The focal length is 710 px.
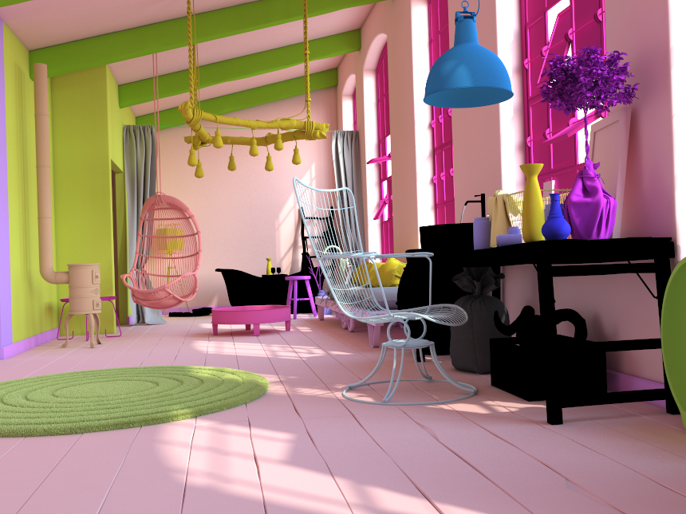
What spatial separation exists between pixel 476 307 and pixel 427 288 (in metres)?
0.83

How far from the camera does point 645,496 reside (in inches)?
83.4

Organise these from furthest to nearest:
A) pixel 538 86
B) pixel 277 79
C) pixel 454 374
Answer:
pixel 277 79 → pixel 538 86 → pixel 454 374

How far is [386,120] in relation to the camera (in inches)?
383

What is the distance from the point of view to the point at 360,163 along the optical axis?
413 inches

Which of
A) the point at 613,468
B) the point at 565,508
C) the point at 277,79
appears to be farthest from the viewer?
the point at 277,79

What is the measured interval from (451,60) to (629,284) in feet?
5.15

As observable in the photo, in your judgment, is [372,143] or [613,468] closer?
[613,468]

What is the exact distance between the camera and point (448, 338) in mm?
5446

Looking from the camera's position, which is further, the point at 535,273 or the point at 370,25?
the point at 370,25

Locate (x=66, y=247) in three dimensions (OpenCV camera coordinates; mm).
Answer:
(-3255, -112, 8465)

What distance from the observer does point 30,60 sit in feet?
24.6

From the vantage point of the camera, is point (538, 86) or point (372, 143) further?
point (372, 143)

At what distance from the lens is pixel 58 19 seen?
6929 millimetres

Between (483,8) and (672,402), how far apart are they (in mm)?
3538

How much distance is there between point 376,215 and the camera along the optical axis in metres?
9.99

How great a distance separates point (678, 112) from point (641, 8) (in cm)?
60

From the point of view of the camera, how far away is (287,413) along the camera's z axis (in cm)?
356

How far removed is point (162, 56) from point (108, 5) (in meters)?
1.97

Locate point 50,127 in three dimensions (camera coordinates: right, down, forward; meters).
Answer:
(-3.40, -1.51, 8.38)

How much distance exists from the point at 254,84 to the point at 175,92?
87.5 inches

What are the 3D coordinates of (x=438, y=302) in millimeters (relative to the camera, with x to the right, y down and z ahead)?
(726, 346, 5358)

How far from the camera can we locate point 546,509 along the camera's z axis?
2.05m
